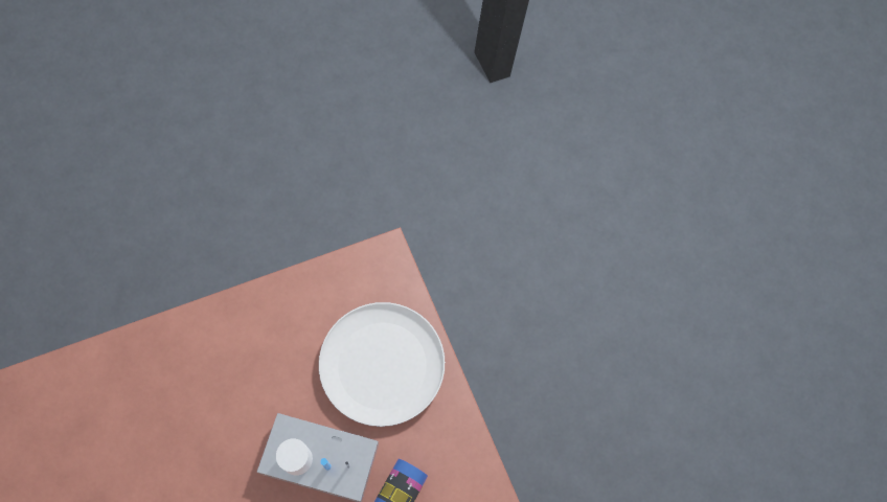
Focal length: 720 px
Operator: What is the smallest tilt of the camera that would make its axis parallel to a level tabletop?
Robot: 67 degrees
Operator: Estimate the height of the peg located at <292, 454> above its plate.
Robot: 5.3 centimeters
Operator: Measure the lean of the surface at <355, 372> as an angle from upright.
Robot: 90 degrees
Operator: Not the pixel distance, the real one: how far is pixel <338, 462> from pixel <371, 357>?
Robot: 15.8 centimeters
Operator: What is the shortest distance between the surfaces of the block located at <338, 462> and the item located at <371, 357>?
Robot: 1.9 centimeters
